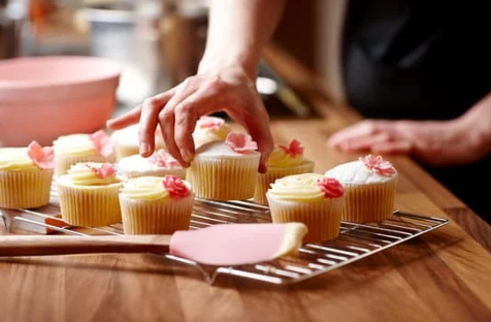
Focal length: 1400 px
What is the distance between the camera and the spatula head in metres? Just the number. 1.15
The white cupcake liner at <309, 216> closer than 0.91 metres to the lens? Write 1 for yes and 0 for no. 0
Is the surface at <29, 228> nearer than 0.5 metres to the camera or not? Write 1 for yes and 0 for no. 0
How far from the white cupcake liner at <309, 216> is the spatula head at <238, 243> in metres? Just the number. 0.11
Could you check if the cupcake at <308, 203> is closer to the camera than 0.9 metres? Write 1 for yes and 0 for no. 0
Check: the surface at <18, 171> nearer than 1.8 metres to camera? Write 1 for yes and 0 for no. 1
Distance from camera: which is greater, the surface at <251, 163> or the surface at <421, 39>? surface at <421, 39>
